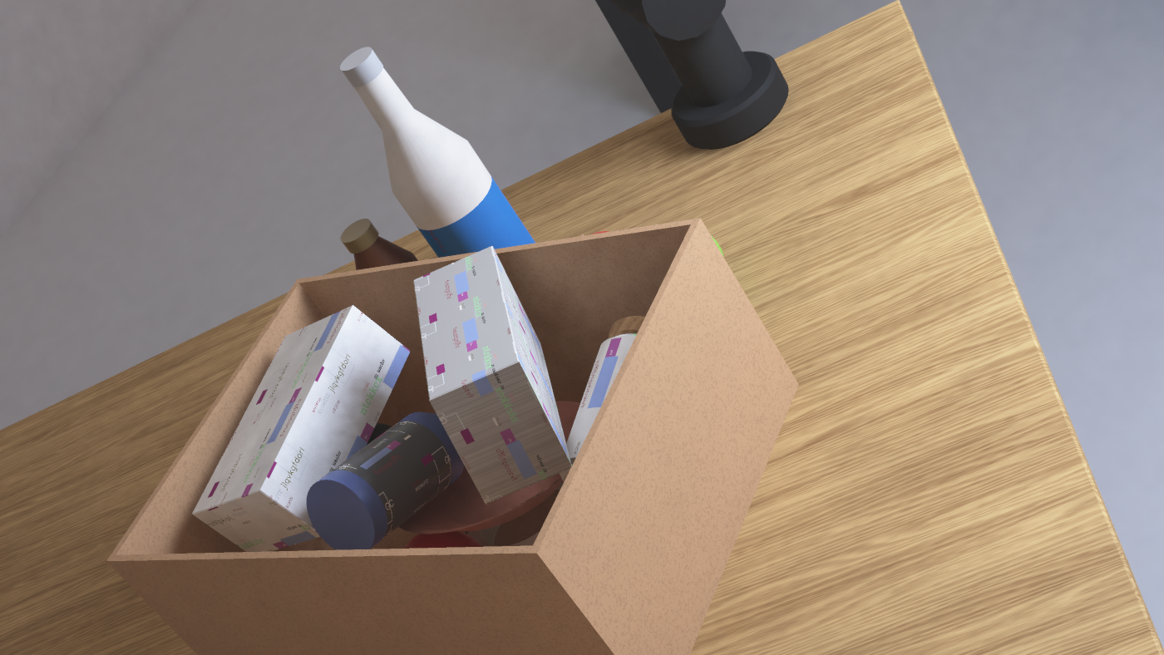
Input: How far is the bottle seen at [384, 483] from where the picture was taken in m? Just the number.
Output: 1.24
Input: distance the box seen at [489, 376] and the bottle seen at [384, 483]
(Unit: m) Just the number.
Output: 0.15
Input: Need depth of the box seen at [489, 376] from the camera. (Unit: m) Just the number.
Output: 1.15
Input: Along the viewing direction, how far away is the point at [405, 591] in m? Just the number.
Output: 1.14
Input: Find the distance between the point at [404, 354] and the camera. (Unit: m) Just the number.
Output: 1.37
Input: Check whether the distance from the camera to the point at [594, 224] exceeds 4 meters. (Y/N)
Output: N.
